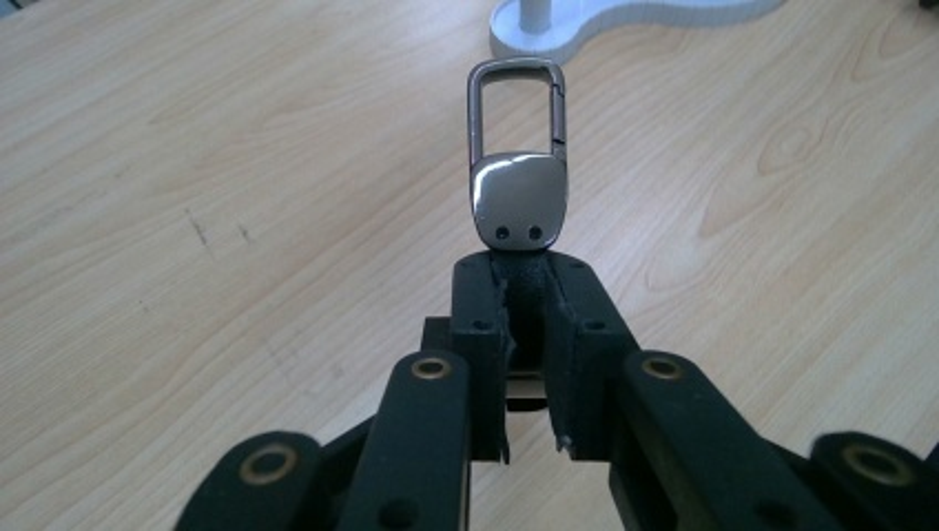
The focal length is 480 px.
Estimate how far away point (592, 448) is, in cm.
8.2
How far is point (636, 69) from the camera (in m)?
0.305
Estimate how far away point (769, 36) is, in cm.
31.2
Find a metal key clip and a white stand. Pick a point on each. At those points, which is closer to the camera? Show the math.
Metal key clip: at (517, 178), depth ≈ 11.4 cm
White stand: at (543, 27), depth ≈ 30.0 cm
Compare the depths: 11.4 < 30.0
Closer to the camera: metal key clip
